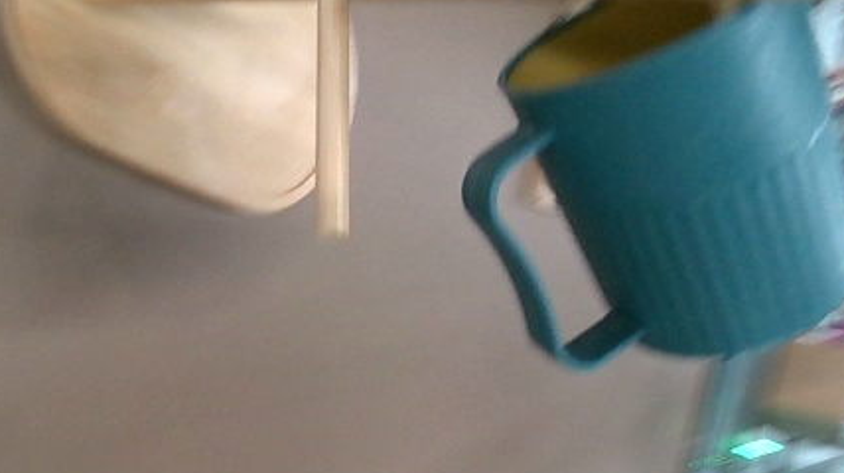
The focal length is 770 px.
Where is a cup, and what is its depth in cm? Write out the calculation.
Pixel: (679, 129)
Endpoints: (473, 218), (838, 141)
Size in pixels = sqrt((838 - 473)^2 + (218 - 141)^2) = 373 px
Physical size ≈ 9.6 cm
Depth = focal length * physical size / size in pixels = 770 * 9.6 / 373 = 19.8 cm
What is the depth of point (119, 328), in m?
0.365
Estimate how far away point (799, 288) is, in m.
0.207
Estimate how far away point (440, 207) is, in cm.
60.2
